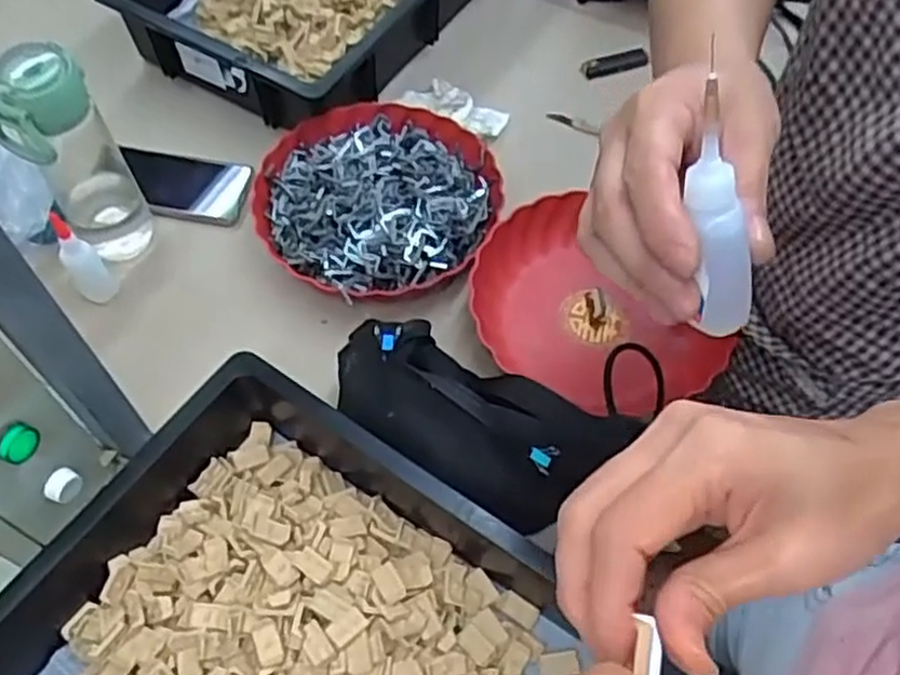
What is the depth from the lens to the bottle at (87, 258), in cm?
71.6
